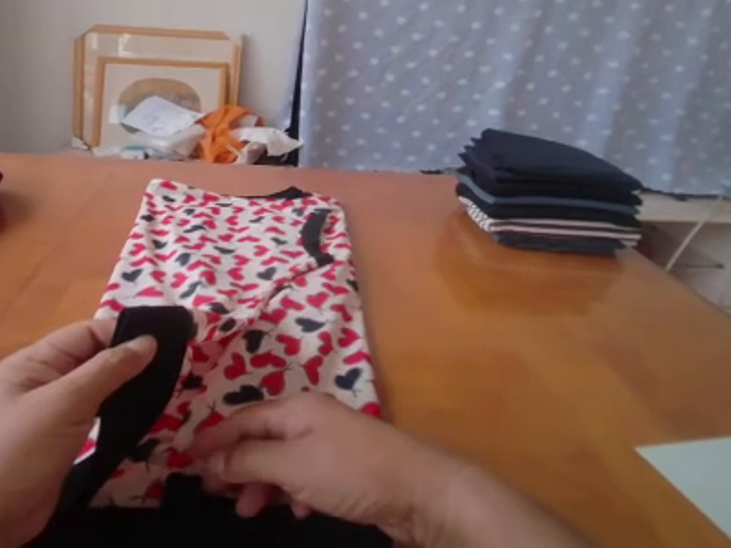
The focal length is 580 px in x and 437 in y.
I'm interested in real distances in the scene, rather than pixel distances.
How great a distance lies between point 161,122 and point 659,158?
4.725 ft

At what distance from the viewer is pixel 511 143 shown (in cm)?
80.4

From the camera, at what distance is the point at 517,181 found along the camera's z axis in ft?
2.521

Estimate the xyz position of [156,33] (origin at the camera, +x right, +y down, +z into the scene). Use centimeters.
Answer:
(-58.6, -89.2, 143.8)

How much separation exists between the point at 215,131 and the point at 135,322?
124.3cm

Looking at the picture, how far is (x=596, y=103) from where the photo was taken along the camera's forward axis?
5.437ft

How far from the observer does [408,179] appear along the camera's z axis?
113.7cm

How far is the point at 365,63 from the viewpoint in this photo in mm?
1416

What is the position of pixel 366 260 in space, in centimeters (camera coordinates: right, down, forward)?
(-0.1, -2.6, 76.7)

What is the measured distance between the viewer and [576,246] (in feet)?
2.798

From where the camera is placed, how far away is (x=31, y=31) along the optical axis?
142.0cm

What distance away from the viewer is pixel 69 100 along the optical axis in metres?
1.594

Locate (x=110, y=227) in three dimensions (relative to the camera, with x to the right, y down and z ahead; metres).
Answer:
(-0.320, -0.072, 0.708)

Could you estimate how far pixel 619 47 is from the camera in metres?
1.539
